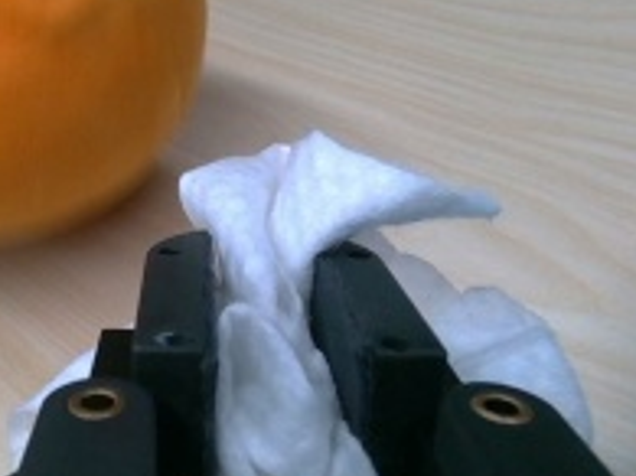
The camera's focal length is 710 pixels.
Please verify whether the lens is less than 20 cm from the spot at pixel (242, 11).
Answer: nope
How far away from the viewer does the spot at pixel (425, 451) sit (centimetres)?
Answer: 7.7
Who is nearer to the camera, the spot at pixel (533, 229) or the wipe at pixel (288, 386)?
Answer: wipe at pixel (288, 386)
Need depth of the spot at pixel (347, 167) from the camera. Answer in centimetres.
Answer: 11.4
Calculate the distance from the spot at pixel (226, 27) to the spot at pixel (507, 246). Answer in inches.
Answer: 6.4
